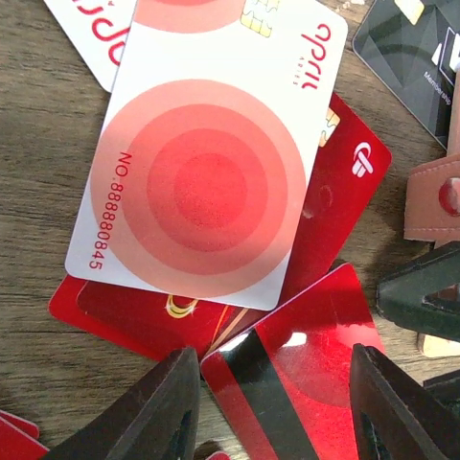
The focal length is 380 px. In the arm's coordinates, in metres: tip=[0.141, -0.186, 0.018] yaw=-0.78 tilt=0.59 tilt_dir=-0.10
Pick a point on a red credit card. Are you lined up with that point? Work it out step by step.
Red credit card: at (279, 379)
Going straight down, the gripper lands at: (258, 355)
Offset right in the picture ≈ 0.006 m
Offset up in the picture ≈ -0.008 m
Picture right, in the arm's axes = (cos(yaw), sin(yaw)) = (cos(-0.78), sin(-0.78)) = (0.711, -0.703)
Picture up, in the arm's axes = (-sin(yaw), cos(yaw)) = (0.703, 0.711)
Move = offset right * picture right + offset up * picture up = 0.006 * (0.711, -0.703) + (-0.008) * (0.703, 0.711) = (-0.001, -0.010) m
Target = tip + move = (0.141, -0.186) + (-0.001, -0.010) = (0.140, -0.196) m
Length of the move = sqrt((-0.001)^2 + (-0.010)^2) = 0.010 m
Lined up (within 0.02 m)? 0.010 < 0.02, so yes
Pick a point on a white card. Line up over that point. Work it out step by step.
White card: at (206, 152)
Going straight down, the gripper lands at: (258, 355)
Offset right in the picture ≈ -0.014 m
Offset up in the picture ≈ 0.055 m
Picture right, in the arm's axes = (cos(yaw), sin(yaw)) = (cos(-0.78), sin(-0.78)) = (0.711, -0.703)
Picture up, in the arm's axes = (-sin(yaw), cos(yaw)) = (0.703, 0.711)
Move = offset right * picture right + offset up * picture up = -0.014 * (0.711, -0.703) + 0.055 * (0.703, 0.711) = (0.029, 0.049) m
Target = tip + move = (0.141, -0.186) + (0.029, 0.049) = (0.170, -0.137) m
Length of the move = sqrt(0.029^2 + 0.049^2) = 0.057 m
Lined up already (within 0.02 m)? 0.057 >= 0.02, so no
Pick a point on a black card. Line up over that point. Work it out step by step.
Black card: at (415, 42)
Going straight down, the gripper lands at: (258, 355)
Offset right in the picture ≈ 0.059 m
Offset up in the picture ≈ 0.095 m
Picture right, in the arm's axes = (cos(yaw), sin(yaw)) = (cos(-0.78), sin(-0.78)) = (0.711, -0.703)
Picture up, in the arm's axes = (-sin(yaw), cos(yaw)) = (0.703, 0.711)
Move = offset right * picture right + offset up * picture up = 0.059 * (0.711, -0.703) + 0.095 * (0.703, 0.711) = (0.109, 0.026) m
Target = tip + move = (0.141, -0.186) + (0.109, 0.026) = (0.250, -0.160) m
Length of the move = sqrt(0.109^2 + 0.026^2) = 0.112 m
Lined up already (within 0.02 m)? 0.112 >= 0.02, so no
